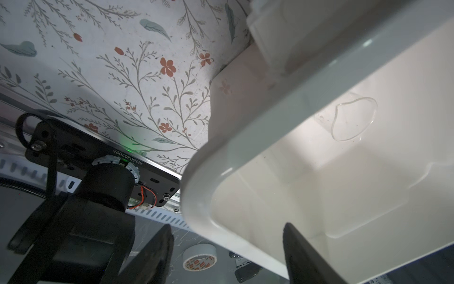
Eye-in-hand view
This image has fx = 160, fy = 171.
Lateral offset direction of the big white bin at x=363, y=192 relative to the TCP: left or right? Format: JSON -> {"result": "right"}
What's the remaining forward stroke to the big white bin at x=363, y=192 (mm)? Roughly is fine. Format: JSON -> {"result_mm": 153}
